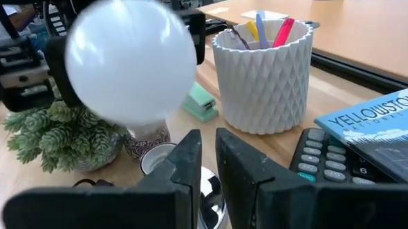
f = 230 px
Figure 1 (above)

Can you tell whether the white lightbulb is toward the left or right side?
left
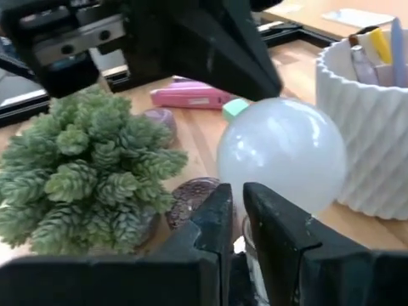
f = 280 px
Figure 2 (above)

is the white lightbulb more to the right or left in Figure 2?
right
